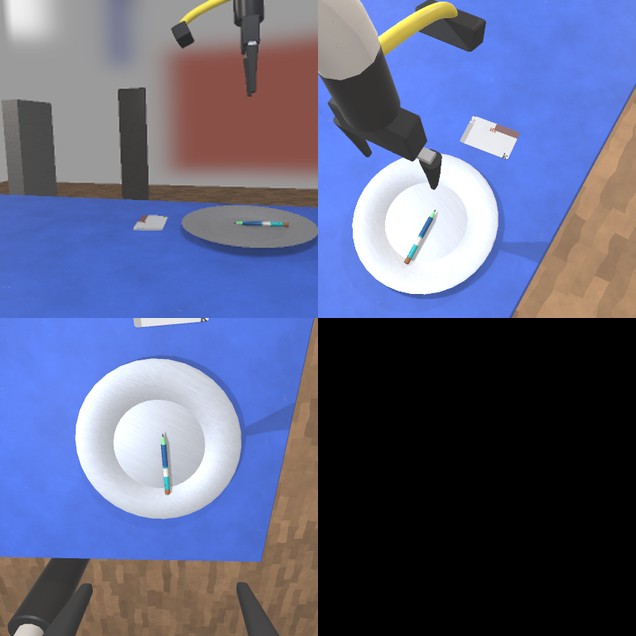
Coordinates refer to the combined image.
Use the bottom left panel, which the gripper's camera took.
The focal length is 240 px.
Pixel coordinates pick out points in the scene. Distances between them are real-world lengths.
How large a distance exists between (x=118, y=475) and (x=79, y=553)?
0.559 ft

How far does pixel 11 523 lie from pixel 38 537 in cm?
4.6

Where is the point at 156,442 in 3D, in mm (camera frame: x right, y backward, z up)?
(-3, -334, 47)

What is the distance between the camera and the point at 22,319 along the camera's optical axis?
11.43 inches

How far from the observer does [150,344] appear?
0.950 ft

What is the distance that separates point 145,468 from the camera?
35.1 cm

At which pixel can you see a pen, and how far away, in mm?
(165,466), 336 mm

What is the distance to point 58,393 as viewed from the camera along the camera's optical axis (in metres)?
0.321

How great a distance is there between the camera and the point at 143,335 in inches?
11.26

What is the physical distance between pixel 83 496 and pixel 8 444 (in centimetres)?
12.2

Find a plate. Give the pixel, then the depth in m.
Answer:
[137, 430], 0.329 m

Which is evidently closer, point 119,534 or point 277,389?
point 277,389

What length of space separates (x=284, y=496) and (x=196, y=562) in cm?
66.8

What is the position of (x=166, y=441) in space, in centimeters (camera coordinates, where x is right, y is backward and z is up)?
(1.0, -33.2, 4.9)

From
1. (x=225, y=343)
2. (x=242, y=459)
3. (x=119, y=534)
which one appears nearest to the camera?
(x=225, y=343)

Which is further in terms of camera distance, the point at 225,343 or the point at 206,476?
the point at 206,476

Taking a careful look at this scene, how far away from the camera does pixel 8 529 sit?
41.6 centimetres

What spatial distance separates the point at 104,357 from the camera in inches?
11.78

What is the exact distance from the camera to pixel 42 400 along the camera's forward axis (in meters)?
0.327
